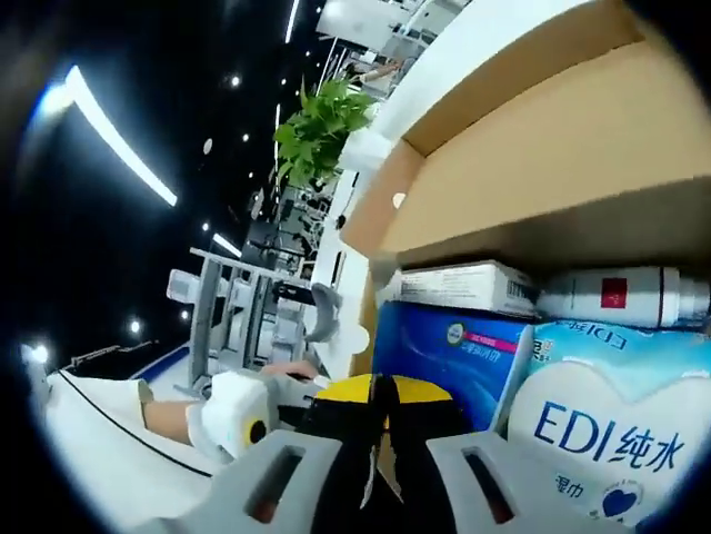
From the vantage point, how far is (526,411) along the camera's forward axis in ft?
0.241

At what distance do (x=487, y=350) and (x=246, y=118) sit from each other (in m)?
4.332

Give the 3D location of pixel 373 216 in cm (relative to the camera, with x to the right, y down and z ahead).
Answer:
(0.0, -5.5, 22.9)

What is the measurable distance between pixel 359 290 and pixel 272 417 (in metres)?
0.378

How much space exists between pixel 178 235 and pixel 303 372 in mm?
3197

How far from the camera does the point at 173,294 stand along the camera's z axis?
5.436 ft

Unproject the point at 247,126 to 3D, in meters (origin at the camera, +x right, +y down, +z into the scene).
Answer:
(-2.147, -2.459, 2.974)

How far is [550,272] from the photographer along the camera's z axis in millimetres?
108

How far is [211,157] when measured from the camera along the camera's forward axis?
7.922 feet

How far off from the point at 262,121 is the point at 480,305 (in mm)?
4849

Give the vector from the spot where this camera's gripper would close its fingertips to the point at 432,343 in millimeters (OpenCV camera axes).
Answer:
(30, -6, 28)

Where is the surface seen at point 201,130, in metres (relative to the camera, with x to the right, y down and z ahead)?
(-2.189, -1.790, 1.958)

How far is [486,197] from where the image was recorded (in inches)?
4.10

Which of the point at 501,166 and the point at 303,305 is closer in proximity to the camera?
the point at 501,166

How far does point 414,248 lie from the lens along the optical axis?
0.490 feet

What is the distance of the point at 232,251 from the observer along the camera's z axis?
345.4cm

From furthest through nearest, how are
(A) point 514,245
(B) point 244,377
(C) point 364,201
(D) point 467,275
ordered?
(C) point 364,201, (B) point 244,377, (D) point 467,275, (A) point 514,245

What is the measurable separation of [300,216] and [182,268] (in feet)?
10.425

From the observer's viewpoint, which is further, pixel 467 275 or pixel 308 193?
pixel 308 193

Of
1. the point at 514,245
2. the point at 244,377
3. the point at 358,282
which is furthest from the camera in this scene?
the point at 358,282

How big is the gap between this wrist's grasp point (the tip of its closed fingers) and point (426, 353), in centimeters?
4.0

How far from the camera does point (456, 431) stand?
61mm

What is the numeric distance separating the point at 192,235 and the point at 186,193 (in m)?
0.638

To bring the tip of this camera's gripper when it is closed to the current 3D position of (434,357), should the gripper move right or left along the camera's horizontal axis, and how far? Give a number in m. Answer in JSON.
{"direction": "right", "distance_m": 0.029}

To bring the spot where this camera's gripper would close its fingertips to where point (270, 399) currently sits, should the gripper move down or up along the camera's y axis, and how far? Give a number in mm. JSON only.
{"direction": "down", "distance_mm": 56}

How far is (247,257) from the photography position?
92.73 inches

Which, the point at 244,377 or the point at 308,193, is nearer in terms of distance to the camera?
the point at 244,377
